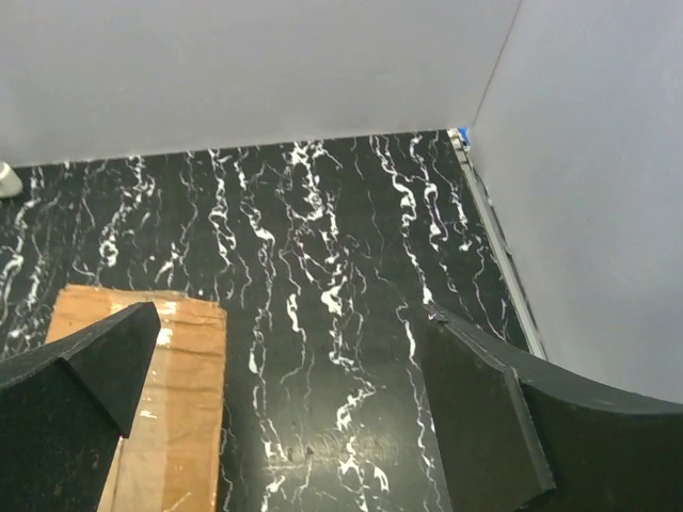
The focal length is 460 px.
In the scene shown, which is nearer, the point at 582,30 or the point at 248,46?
the point at 582,30

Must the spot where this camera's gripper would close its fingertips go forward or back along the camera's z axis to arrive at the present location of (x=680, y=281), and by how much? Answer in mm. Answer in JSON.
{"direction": "forward", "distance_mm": 264}

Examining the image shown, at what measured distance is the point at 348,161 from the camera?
2.418ft

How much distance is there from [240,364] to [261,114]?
37.9 centimetres

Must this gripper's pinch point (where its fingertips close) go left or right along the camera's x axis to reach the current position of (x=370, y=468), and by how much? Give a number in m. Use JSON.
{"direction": "right", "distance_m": 0.050}

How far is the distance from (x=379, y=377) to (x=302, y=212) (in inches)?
10.31

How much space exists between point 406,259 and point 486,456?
0.558 meters

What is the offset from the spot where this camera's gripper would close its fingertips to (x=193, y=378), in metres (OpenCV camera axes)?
(-0.093, 0.074, 0.194)

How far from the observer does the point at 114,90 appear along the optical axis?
618mm

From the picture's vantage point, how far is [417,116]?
0.763m

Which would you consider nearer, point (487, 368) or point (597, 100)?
point (487, 368)

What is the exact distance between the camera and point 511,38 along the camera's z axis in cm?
64.7

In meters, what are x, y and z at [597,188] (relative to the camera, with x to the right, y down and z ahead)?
(0.268, -0.071, 0.506)

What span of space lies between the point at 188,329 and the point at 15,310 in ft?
1.209

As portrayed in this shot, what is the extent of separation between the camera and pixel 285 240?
0.653 metres

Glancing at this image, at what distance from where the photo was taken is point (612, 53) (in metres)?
0.473

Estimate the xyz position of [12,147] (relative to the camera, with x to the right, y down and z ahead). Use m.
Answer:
(-0.502, -0.165, 0.664)

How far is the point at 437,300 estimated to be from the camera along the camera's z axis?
621 mm

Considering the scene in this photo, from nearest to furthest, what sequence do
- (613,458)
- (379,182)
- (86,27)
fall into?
(613,458) → (86,27) → (379,182)

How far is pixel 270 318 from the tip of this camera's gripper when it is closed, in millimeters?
452

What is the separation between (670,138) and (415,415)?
0.369 m

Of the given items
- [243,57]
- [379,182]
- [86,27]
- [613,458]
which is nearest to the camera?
[613,458]

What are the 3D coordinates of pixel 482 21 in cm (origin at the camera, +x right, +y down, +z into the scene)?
(18.8, -31.4, 63.6)

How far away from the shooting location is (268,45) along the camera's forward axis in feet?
1.996

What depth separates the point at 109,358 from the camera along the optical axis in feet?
0.365

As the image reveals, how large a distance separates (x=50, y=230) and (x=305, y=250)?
369mm

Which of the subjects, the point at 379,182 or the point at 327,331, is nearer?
the point at 327,331
